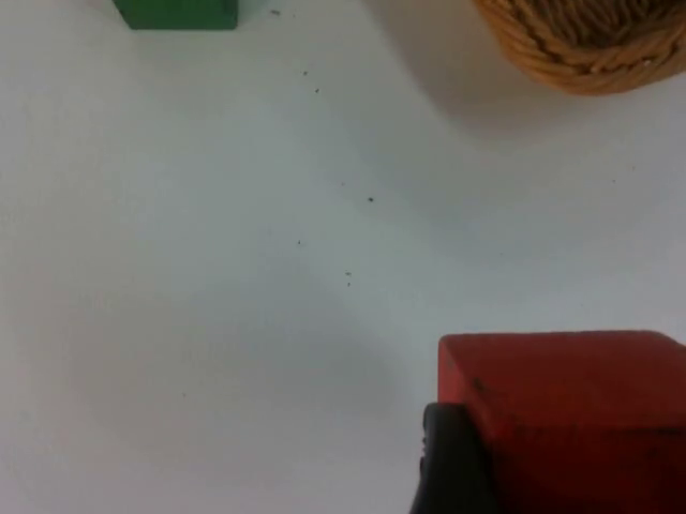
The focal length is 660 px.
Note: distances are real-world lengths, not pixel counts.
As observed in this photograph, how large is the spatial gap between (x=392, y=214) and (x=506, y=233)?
0.166 feet

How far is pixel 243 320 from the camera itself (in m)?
0.28

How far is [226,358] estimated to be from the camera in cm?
28.3

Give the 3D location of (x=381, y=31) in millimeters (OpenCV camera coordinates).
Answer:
(16, -109, 303)

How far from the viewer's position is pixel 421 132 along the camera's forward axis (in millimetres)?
297

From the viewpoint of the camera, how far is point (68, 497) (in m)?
0.27

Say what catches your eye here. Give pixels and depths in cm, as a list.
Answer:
- red cube (568, 411): 10.3 cm

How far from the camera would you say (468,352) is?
131 mm

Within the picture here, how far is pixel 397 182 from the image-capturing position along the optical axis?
0.29 m

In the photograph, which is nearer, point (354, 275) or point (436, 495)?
point (436, 495)

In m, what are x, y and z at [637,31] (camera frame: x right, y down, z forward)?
(0.125, -0.103, 0.287)

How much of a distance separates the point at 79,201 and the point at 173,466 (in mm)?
122

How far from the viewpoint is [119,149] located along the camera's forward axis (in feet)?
0.97

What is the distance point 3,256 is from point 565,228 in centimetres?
24.6

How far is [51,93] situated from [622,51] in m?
0.24

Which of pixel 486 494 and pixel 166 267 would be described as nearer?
pixel 486 494

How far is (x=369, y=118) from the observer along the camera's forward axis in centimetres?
29.7
